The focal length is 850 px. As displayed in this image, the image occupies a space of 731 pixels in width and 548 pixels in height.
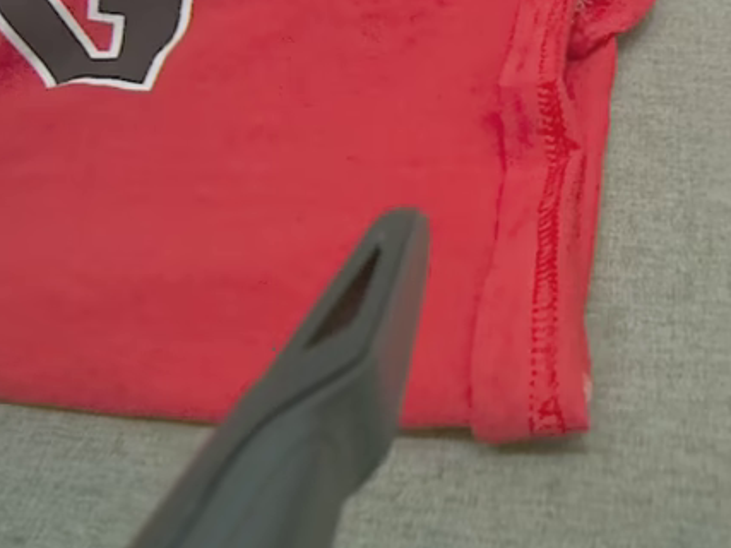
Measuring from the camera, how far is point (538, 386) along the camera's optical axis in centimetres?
15.5

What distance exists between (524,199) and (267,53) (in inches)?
3.91

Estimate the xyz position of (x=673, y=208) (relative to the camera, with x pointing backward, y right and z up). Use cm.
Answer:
(-19.5, 7.4, 1.6)

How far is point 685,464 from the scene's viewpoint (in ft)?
0.501

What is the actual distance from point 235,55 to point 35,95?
0.188ft

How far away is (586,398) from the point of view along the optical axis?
0.156 m

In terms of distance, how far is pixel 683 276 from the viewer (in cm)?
18.0

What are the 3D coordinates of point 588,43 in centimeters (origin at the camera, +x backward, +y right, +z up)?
(-23.6, 6.4, 6.8)

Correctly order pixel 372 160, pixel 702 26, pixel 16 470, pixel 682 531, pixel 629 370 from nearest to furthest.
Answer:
1. pixel 682 531
2. pixel 629 370
3. pixel 16 470
4. pixel 372 160
5. pixel 702 26

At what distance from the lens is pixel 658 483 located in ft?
0.498

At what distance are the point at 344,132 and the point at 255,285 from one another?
55 mm

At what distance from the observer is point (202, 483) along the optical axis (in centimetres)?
7.6

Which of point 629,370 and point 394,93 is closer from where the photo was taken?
point 629,370

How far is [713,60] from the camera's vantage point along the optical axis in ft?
0.772

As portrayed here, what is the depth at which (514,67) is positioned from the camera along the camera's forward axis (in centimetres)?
21.8

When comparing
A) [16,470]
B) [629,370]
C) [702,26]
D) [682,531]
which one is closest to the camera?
[682,531]

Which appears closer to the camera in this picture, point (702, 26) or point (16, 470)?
point (16, 470)

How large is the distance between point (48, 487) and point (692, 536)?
0.407 ft

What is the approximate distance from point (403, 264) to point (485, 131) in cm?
13.4

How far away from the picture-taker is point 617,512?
15.1cm

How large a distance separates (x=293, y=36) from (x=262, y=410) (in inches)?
7.64

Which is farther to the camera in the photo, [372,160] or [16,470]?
[372,160]

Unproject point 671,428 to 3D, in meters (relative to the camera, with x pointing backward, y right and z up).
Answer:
(-0.158, 0.059, -0.031)
